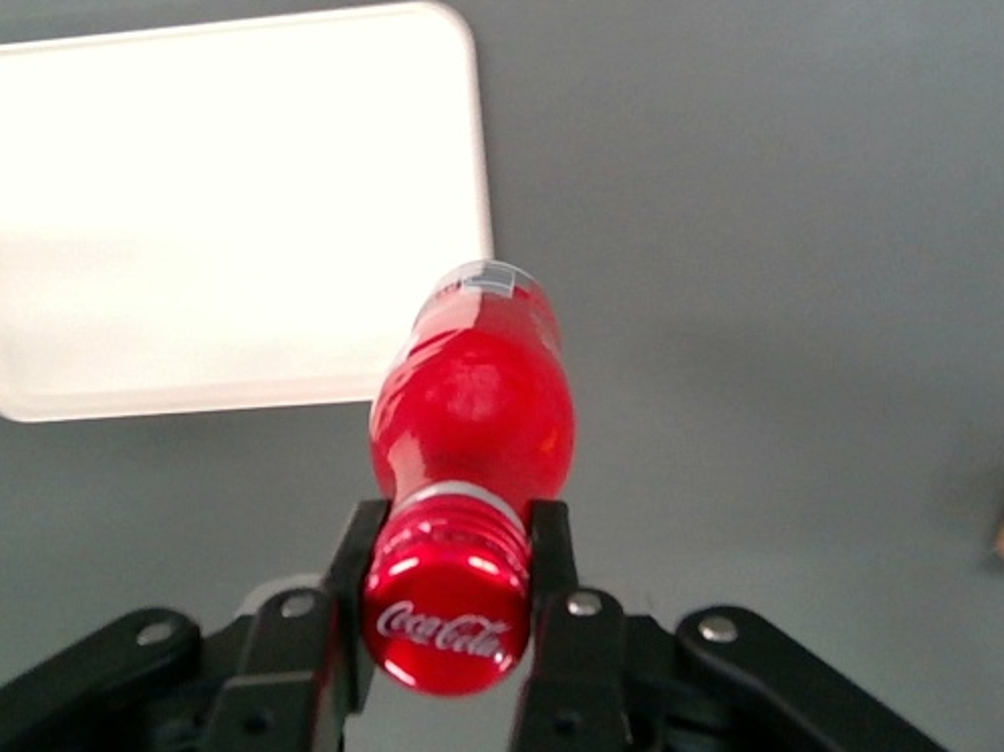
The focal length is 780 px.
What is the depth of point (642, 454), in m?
0.523
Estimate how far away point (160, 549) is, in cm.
53.9
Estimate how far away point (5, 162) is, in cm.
50.3
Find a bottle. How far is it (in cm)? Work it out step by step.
Location: (474, 416)
Endpoints: (376, 474), (563, 481)
Span in the image = sqrt((563 - 376)^2 + (481 - 474)^2) = 187 px
Actual span ≈ 4.4 cm
Depth = focal length * actual span / span in the image = 780 * 4.4 / 187 = 18.4 cm
